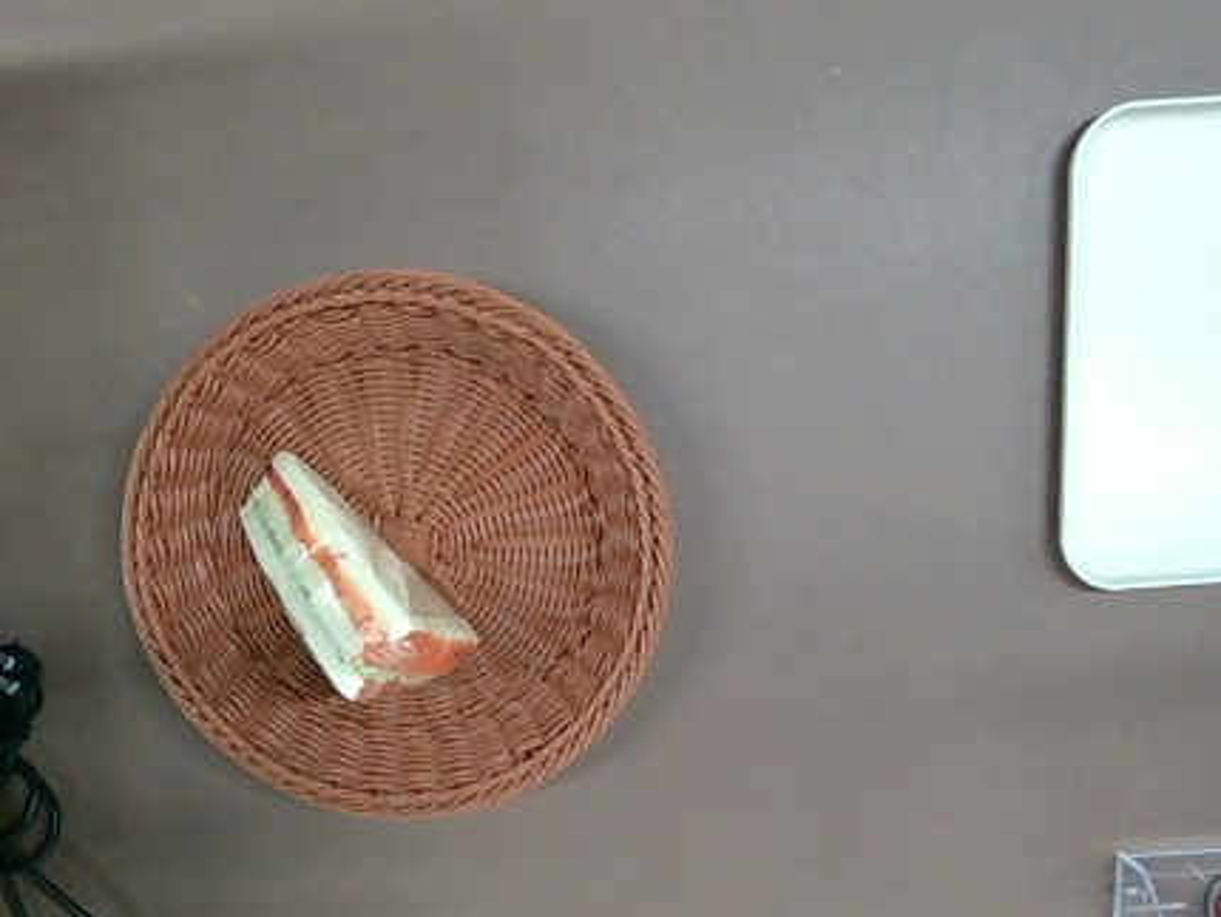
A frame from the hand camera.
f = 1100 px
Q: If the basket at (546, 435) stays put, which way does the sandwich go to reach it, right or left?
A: Right
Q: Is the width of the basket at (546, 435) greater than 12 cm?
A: Yes
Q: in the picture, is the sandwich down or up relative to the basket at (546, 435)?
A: Down
